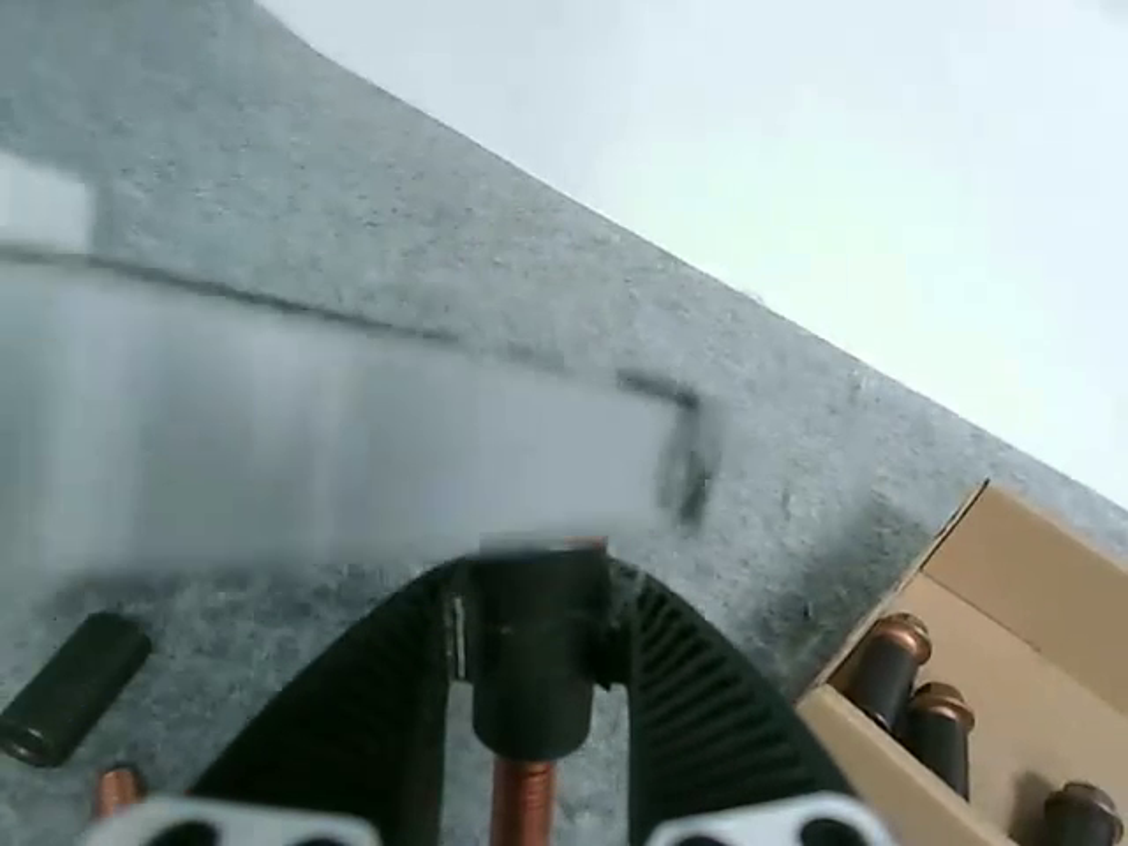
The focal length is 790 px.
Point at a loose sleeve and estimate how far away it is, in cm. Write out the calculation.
Location: (69, 690)
Edge pixels: (44, 665), (101, 715)
Apparent size = √((101 - 44)² + (715 - 665)²) = 76 px
Real size ≈ 1.8 cm
Depth = focal length · real size / apparent size = 790 · 1.8 / 76 = 18.7 cm
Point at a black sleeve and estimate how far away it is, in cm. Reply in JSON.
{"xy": [534, 663], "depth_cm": 11.5}
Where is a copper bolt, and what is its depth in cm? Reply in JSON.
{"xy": [520, 795], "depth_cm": 12.2}
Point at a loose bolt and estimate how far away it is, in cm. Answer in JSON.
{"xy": [115, 783], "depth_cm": 18.3}
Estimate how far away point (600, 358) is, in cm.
38.3
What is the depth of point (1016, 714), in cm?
27.7
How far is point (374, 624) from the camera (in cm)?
10.5
